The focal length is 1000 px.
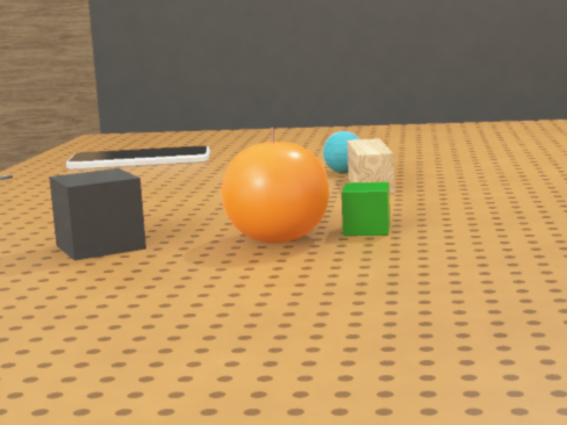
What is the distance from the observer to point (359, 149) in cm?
86.6

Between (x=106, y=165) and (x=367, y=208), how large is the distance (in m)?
0.428

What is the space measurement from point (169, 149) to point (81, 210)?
43.5cm

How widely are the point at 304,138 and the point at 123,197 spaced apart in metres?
0.527

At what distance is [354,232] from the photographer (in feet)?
2.316

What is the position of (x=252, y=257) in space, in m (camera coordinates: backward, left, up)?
(-0.665, 0.020, -0.030)

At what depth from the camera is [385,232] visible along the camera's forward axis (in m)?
0.703

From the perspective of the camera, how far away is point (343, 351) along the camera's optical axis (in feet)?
1.583

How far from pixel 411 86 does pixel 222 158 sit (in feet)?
1.292

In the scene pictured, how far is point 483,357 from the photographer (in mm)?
465

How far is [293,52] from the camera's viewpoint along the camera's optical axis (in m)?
1.375

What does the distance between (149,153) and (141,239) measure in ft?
1.287

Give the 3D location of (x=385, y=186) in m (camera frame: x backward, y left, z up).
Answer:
(-0.710, -0.073, 0.019)

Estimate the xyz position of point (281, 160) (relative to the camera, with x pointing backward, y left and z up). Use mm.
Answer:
(-669, 1, 35)

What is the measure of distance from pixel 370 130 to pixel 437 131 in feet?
0.285

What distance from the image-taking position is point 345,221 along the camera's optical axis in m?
0.705

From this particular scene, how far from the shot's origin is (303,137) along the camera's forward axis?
120.1cm

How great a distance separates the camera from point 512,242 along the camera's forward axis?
668 millimetres
